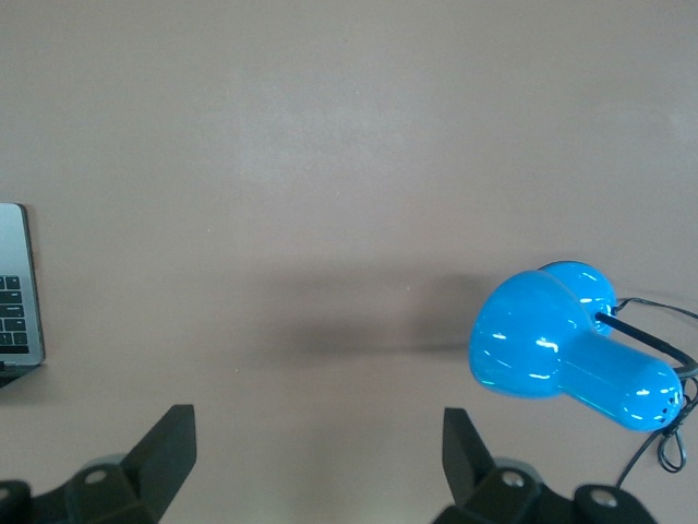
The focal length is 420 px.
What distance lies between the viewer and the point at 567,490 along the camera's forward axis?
0.622 metres

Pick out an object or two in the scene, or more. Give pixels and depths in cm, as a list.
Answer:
- blue lamp (537, 337): 32.9 cm

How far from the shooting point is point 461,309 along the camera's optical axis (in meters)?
0.571

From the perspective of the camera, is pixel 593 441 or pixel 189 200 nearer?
pixel 189 200

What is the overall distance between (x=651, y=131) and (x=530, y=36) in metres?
0.201

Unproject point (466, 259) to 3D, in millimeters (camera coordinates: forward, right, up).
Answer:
(559, 151, 6)

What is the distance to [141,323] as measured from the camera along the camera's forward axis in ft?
1.825

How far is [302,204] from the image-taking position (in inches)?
21.21

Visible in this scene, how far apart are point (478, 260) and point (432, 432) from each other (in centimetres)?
25.4

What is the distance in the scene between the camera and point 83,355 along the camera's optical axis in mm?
560

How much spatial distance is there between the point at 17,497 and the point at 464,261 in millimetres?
519

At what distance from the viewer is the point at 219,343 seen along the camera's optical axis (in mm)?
565

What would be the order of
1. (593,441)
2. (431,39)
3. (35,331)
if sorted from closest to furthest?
(431,39)
(35,331)
(593,441)

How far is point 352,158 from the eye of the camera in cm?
53.1

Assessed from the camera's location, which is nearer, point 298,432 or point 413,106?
point 413,106

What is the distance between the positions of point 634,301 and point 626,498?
0.585 metres

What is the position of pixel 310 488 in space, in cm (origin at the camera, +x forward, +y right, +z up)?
(60.6, -6.0, -32.5)

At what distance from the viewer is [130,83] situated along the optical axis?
507 millimetres
